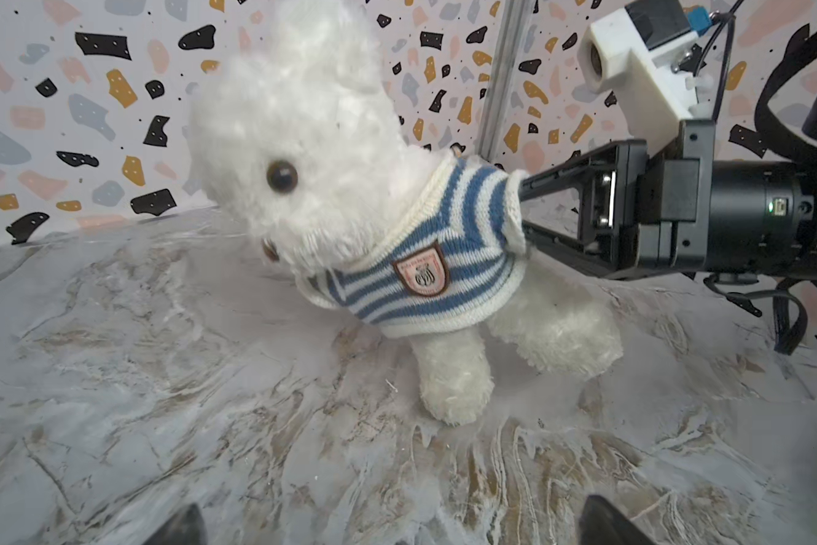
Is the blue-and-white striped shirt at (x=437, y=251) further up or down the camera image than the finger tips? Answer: up
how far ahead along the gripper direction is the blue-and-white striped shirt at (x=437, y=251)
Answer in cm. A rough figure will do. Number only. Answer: 17
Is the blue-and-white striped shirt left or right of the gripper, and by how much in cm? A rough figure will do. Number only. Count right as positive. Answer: 3
